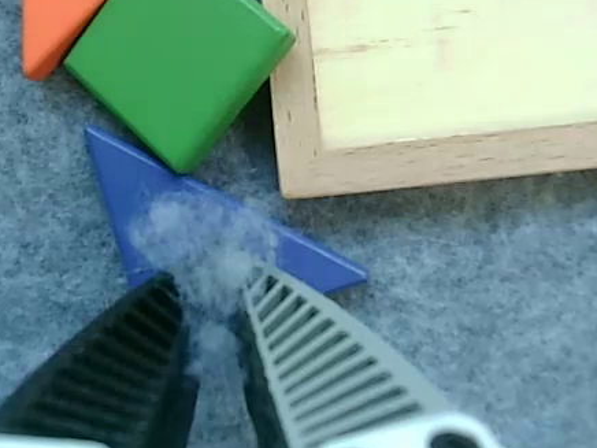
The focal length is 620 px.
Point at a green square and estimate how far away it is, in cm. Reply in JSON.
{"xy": [180, 48], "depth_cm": 11.9}
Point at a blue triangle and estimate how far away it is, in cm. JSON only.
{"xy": [134, 178], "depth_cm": 12.4}
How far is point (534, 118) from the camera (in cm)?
12.8
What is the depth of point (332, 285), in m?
0.12
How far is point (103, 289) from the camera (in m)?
0.13
